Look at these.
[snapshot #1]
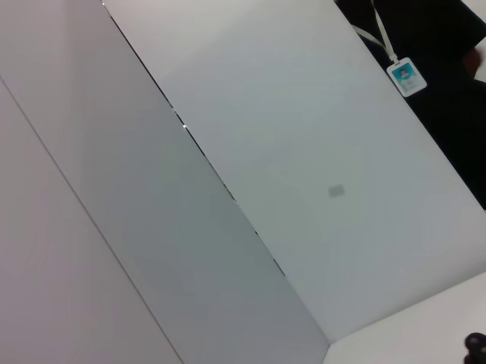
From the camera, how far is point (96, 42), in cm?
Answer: 93.5
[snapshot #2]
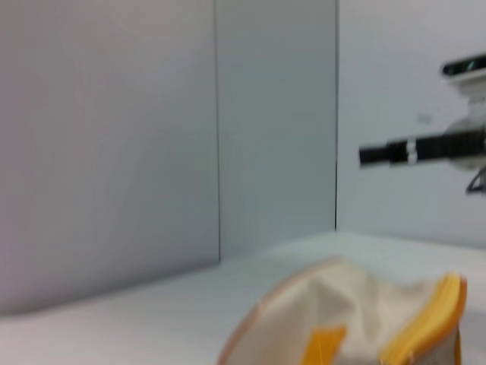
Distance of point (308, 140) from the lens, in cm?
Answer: 102.3
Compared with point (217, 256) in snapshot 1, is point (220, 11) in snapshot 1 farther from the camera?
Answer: Yes
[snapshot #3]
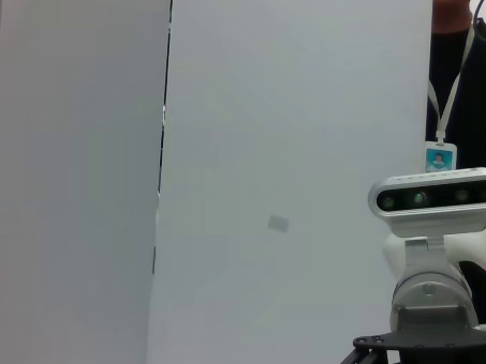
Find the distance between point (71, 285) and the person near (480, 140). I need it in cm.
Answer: 86.2
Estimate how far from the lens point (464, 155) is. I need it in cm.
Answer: 132.4
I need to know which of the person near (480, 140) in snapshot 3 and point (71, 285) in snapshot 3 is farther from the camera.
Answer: person near (480, 140) in snapshot 3
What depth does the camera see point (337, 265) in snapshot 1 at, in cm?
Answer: 96.5
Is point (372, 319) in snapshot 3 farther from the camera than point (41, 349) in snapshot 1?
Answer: Yes
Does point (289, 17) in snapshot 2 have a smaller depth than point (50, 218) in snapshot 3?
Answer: No
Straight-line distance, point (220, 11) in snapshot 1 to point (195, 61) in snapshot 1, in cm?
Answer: 11.5
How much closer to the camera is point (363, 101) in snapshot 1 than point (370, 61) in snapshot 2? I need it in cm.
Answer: 14.4
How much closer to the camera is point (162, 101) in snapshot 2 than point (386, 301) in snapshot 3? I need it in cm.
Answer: 25.2
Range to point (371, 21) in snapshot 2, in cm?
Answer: 104.7
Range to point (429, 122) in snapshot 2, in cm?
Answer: 98.8
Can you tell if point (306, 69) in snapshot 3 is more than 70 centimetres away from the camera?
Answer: Yes
